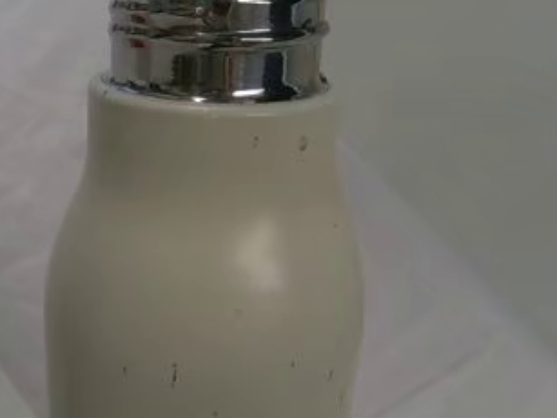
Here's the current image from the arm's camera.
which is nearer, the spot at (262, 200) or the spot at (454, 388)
the spot at (262, 200)

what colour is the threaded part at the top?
it's a shiny silver.

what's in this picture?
a close-up of the upper part of a cream bottle-shaped object with a shiny metal threaded neck and a few dark scuffs, against a pale background.

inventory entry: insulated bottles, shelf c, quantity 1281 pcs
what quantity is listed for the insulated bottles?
1281 pcs

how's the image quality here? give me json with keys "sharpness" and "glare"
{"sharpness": "a bit soft", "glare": "soft highlight on the curved surface"}

